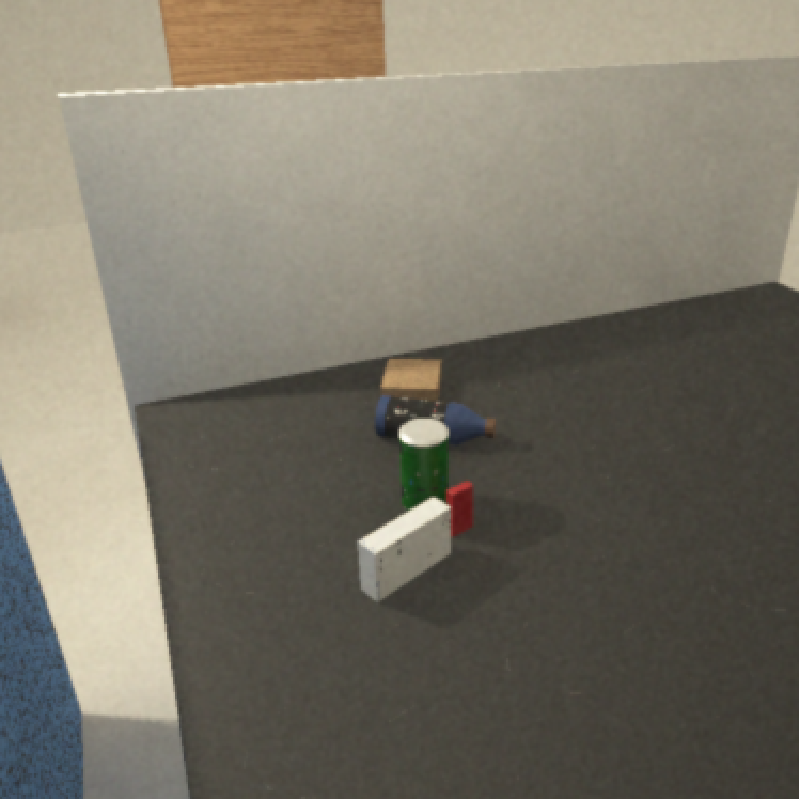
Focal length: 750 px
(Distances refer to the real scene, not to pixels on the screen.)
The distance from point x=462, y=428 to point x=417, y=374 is 204 millimetres.
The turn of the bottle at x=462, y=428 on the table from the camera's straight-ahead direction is 74°.
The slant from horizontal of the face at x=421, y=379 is 2°.
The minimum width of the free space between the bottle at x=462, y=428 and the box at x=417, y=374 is 56 millimetres.
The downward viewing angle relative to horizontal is 30°.
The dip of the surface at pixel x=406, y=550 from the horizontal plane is 89°.
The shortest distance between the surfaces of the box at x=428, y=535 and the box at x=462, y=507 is 24 millimetres.
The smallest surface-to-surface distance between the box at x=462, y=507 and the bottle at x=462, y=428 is 169 millimetres.
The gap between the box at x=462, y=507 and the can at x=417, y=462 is 37 millimetres.
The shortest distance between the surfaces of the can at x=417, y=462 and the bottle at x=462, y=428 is 99 millimetres.
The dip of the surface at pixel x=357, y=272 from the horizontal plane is 90°.
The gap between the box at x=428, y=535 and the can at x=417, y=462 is 51 millimetres.
